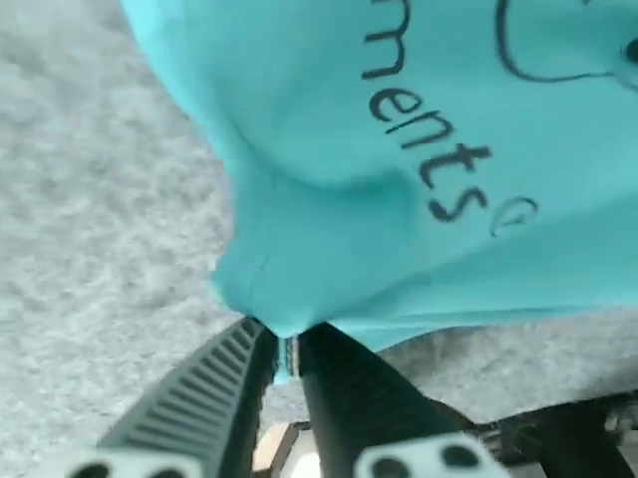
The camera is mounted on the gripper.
Question: Pixel (25, 345) to pixel (82, 426), how far (millimeters)? Number only.
Answer: 57

Question: How much more distant from the viewpoint is pixel (162, 358) than pixel (384, 441) (millimeters)? Number only.
Answer: 102

Question: Hey, which is nearer the camera, pixel (23, 223) or pixel (82, 426)?
Answer: pixel (23, 223)

Question: What's the z-distance of pixel (341, 389) from the camera (millimeters)? Number only.
Answer: 98

